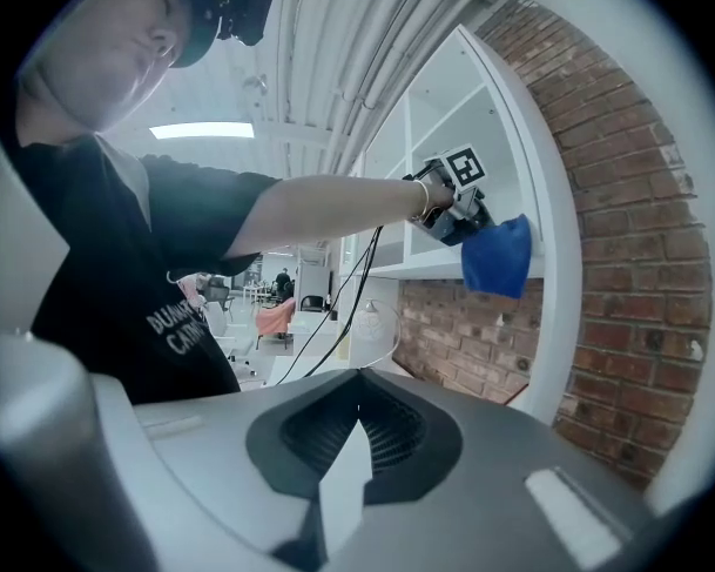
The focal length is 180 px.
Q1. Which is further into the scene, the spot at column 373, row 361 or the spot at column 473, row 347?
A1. spot at column 373, row 361

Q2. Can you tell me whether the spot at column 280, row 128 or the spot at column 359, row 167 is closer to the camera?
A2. spot at column 359, row 167

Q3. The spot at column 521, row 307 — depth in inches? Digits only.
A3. 14.9

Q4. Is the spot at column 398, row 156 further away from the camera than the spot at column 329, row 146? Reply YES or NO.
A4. NO.

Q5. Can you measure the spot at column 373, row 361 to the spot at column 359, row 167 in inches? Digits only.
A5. 39.3

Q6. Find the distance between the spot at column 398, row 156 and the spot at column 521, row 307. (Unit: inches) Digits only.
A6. 34.2

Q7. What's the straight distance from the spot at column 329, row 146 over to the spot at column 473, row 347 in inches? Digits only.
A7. 77.9

